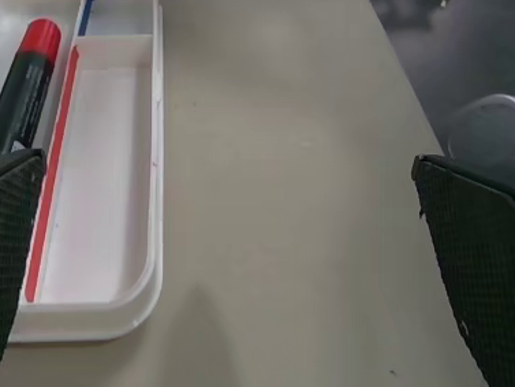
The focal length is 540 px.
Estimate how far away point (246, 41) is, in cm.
26.5
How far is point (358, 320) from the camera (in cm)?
16.0
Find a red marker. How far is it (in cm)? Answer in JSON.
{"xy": [11, 127], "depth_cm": 19.9}
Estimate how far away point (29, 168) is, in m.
0.10
